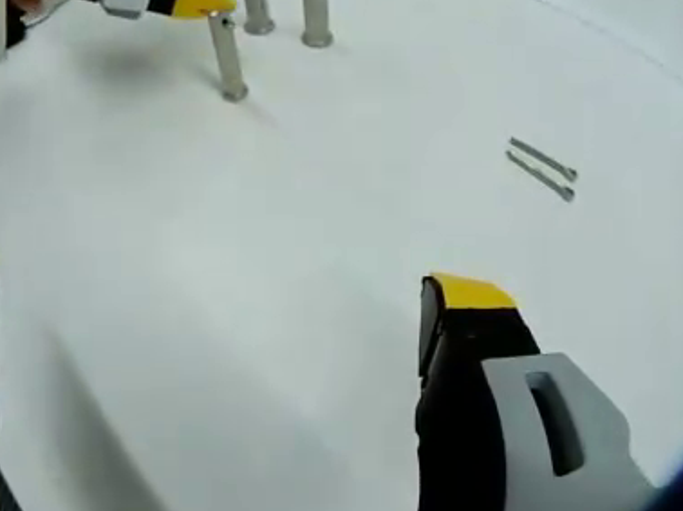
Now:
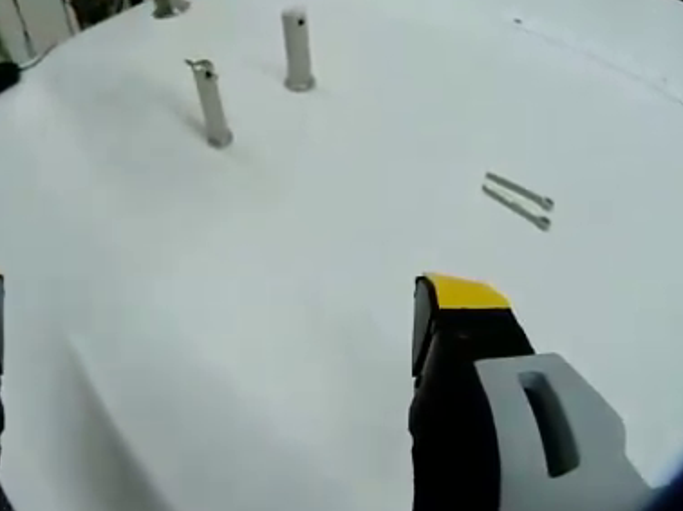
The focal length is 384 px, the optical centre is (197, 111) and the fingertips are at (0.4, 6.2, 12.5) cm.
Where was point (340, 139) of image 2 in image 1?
[360, 97]
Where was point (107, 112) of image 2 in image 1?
[117, 68]
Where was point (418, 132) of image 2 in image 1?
[438, 94]
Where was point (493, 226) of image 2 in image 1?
[515, 195]
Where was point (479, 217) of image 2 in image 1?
[501, 185]
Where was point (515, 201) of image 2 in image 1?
[539, 169]
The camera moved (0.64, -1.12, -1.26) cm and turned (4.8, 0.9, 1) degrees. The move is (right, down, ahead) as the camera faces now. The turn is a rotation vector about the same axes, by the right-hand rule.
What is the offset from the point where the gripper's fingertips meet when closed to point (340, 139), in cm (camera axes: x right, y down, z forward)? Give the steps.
Match in image 1: (360, 97)
Lens distortion: too large to triangulate
Depth ≈ 24.9 cm
Right of the camera ≈ 9.8 cm
Down from the camera ≈ 2.0 cm
From the fingertips = (right, down, depth) - fingertips = (9.8, 2.0, 24.9) - (0.4, 6.2, 12.5) = (9.4, -4.2, 12.4) cm
If I closed now, would that point be between the fingertips? no
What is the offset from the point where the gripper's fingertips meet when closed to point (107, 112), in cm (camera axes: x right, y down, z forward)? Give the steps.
Match in image 1: (117, 68)
Lens distortion: too large to triangulate
Depth ≈ 34.3 cm
Right of the camera ≈ -8.2 cm
Down from the camera ≈ 0.1 cm
From the fingertips = (right, down, depth) - fingertips = (-8.2, 0.1, 34.3) - (0.4, 6.2, 12.5) = (-8.6, -6.1, 21.8) cm
If I closed now, would that point be between the fingertips? no
